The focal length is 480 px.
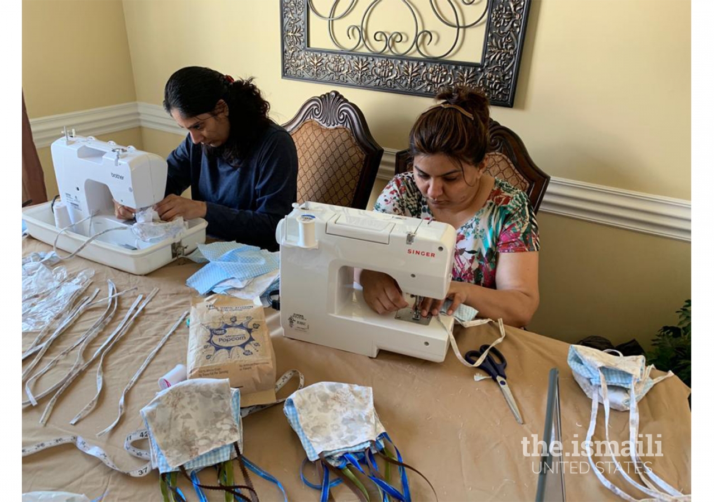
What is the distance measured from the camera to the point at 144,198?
1318 millimetres

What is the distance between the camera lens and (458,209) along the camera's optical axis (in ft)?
4.65

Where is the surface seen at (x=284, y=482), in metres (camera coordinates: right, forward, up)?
(-0.11, 0.76, -0.36)

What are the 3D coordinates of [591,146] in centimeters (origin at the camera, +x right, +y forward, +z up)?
(84, 174, 37)

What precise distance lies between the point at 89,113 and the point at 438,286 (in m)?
2.43

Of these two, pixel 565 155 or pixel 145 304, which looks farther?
pixel 565 155

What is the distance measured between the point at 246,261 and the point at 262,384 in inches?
18.2

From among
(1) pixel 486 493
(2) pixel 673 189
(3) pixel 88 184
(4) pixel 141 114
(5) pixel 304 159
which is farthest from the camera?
(4) pixel 141 114

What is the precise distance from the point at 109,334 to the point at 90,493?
415mm

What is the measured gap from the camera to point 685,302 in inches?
67.2

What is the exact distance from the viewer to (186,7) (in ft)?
8.10

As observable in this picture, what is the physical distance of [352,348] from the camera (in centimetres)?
105

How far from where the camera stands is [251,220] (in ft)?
5.22

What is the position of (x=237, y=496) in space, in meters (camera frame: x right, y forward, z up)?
(-0.18, 0.73, -0.37)

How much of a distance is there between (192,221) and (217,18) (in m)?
1.43

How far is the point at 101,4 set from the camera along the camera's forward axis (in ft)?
8.34

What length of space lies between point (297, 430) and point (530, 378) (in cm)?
48

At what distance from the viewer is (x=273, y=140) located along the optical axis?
5.56ft

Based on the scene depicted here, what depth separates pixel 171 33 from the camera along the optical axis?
258 centimetres

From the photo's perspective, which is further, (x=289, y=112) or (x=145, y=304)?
(x=289, y=112)

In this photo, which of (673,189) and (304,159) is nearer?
(673,189)

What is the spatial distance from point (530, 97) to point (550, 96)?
0.07 m

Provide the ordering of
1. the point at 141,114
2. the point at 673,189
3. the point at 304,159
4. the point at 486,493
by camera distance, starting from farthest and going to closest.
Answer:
1. the point at 141,114
2. the point at 304,159
3. the point at 673,189
4. the point at 486,493
